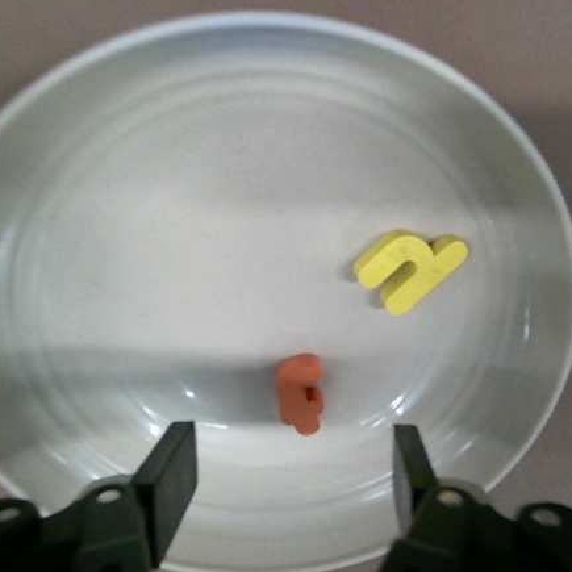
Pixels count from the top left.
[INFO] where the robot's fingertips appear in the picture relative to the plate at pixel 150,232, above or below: below
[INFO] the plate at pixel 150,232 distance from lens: 0.159 m
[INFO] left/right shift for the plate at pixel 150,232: left 0.046 m
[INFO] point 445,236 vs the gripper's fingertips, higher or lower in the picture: higher
